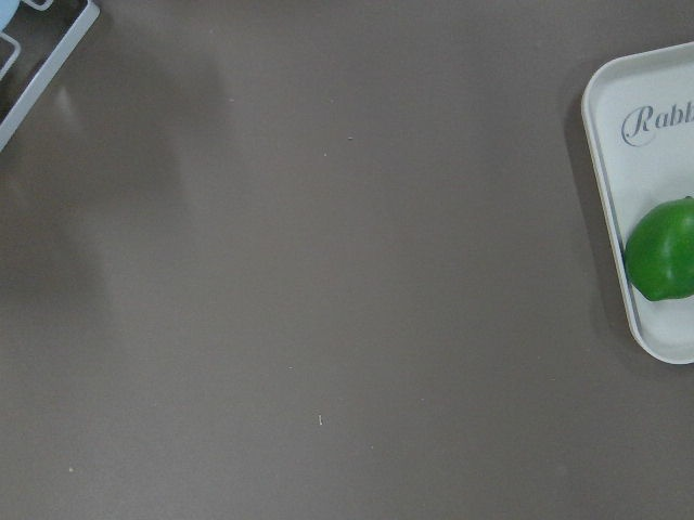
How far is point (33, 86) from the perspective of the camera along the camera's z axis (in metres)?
0.361

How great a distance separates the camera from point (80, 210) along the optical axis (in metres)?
0.367

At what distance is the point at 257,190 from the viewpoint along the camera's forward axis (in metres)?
0.367

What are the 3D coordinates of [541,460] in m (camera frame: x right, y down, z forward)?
(0.141, 0.144, 0.367)

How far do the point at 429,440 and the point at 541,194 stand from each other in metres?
0.196

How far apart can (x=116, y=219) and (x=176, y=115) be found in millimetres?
87

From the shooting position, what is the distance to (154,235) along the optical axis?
14.44 inches

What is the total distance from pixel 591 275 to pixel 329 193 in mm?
199

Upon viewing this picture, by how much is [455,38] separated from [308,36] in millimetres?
107

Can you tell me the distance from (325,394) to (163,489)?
13.8cm

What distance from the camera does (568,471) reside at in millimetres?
367

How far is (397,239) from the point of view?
0.366 metres

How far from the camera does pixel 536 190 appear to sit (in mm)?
366

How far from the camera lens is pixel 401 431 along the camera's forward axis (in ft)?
1.203

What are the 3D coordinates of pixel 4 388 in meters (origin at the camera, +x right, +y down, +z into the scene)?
(-0.251, 0.092, 0.368)

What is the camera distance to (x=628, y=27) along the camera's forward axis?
36.5 cm

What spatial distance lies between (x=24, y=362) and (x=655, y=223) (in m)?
0.453

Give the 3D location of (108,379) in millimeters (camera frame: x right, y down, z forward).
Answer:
(-174, 85, 367)
